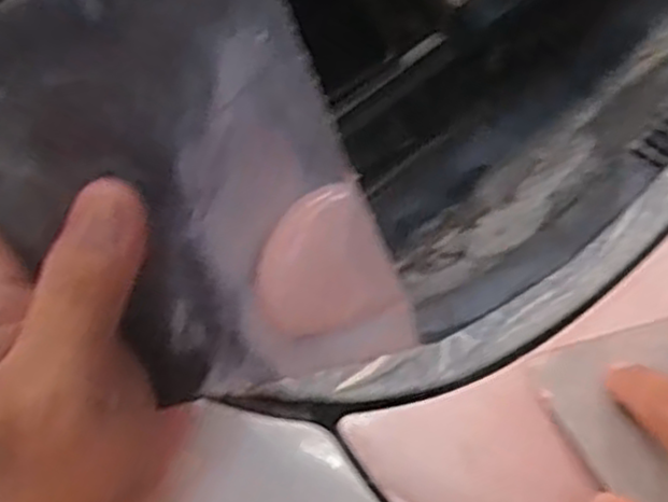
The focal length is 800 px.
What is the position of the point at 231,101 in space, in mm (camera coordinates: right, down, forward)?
(-26, -39, 212)

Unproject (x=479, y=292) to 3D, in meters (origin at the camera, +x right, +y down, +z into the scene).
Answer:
(0.063, 0.018, 0.342)

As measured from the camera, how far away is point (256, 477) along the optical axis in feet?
1.674

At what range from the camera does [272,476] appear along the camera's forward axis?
517 mm

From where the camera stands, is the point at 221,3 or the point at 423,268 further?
the point at 423,268

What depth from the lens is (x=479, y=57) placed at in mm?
376

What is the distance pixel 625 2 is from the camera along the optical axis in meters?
0.401

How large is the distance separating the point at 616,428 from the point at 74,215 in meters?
0.213

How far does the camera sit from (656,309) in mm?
341

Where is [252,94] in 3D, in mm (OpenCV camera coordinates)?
(-21, -41, 211)

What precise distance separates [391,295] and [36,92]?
0.112 m

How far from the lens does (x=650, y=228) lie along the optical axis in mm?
354

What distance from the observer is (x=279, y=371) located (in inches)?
10.27

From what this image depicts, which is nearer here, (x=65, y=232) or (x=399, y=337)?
(x=65, y=232)

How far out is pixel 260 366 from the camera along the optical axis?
260mm

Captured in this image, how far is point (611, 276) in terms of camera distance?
0.347 m

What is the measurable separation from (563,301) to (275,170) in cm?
17.3

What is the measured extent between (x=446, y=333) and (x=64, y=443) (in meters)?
0.161

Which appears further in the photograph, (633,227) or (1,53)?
(633,227)

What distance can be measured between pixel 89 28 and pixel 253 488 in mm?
365

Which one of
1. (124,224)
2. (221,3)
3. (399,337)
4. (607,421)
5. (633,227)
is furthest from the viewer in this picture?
(633,227)

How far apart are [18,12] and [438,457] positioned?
21.8 centimetres

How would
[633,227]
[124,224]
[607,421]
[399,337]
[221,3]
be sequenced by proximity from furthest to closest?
[633,227] → [607,421] → [399,337] → [124,224] → [221,3]
